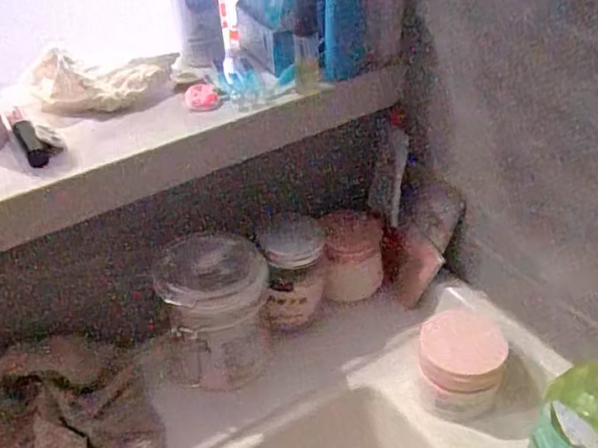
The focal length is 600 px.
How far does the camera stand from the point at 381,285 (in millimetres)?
596

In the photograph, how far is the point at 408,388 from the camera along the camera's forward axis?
1.764 feet

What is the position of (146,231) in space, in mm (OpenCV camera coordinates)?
(-121, 7, 471)

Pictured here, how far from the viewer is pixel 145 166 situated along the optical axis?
0.451 meters

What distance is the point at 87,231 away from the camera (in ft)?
1.467

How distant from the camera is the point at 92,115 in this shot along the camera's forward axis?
19.19 inches

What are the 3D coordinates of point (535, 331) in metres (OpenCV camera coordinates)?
(0.205, 0.095, 0.525)

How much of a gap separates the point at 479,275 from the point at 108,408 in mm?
353

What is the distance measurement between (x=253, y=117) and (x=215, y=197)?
71mm

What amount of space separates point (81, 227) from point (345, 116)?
241 millimetres

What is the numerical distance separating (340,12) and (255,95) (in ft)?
0.318

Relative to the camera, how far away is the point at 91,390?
1.589ft

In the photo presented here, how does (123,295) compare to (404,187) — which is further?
(404,187)

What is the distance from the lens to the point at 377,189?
0.559 meters

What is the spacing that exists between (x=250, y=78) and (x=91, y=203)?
0.172m

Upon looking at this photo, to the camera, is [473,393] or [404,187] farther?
[404,187]

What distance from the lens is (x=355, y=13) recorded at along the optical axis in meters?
0.509

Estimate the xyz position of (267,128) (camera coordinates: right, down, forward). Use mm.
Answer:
(-26, -77, 498)

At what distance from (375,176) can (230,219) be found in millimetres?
144

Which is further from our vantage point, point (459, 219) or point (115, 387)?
point (459, 219)

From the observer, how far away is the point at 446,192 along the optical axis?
556 mm
